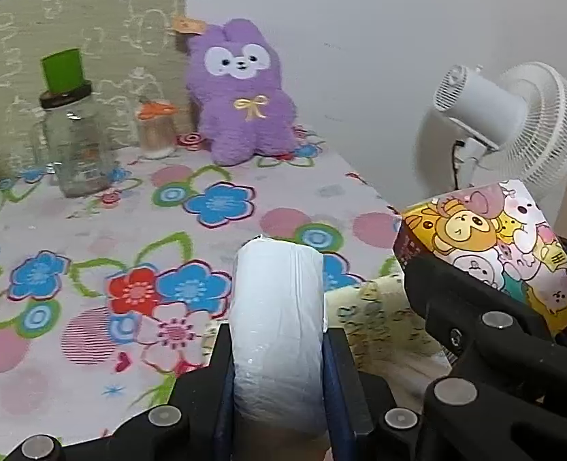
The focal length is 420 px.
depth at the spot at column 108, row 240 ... 42.6cm
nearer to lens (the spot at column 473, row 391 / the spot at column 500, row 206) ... the spot at column 473, row 391
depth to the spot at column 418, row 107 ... 79.2cm
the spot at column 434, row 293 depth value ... 10.9cm
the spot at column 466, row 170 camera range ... 71.0cm
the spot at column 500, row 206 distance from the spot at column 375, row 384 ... 7.5cm
